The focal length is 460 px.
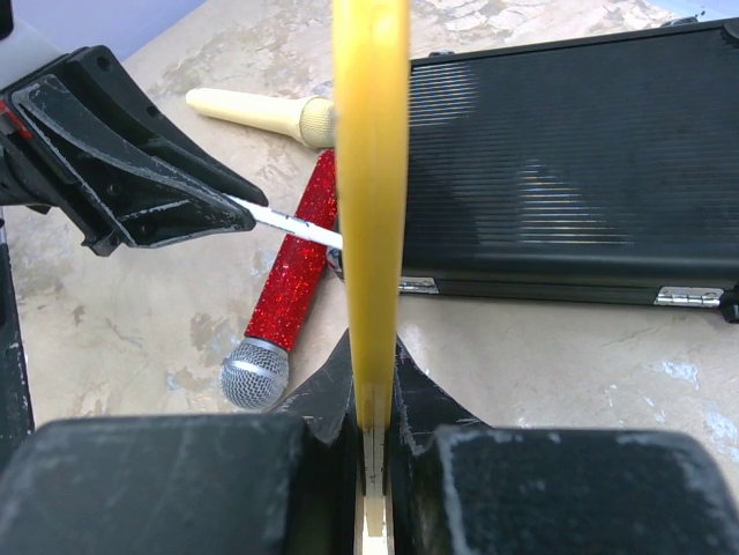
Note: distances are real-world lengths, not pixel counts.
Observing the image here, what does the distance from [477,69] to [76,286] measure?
1.514 ft

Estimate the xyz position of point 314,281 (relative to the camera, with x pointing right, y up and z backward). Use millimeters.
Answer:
(-52, 3, -371)

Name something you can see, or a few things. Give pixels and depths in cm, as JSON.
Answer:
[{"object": "cream wooden handle", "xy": [260, 113], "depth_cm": 47.1}, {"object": "black case", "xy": [577, 162], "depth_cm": 29.7}, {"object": "red glitter microphone", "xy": [283, 306], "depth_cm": 35.0}]

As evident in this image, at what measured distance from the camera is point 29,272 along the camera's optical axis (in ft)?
1.724

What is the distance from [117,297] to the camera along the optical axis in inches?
18.21

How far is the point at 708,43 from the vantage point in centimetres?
31.0

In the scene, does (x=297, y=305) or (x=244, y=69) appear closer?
(x=297, y=305)

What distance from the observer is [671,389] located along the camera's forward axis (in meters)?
0.278

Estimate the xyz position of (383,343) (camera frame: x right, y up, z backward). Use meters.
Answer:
(0.001, -0.010, -0.077)

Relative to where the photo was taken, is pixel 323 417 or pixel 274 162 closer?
pixel 323 417

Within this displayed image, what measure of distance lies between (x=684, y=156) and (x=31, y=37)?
36.6 centimetres

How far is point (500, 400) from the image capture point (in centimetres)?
30.5

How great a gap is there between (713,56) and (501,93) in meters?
0.139

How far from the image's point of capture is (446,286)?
12.64 inches

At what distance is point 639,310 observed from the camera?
303 mm

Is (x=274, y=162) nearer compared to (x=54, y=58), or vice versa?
(x=54, y=58)

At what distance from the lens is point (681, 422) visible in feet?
0.880

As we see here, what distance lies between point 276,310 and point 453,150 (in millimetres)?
178
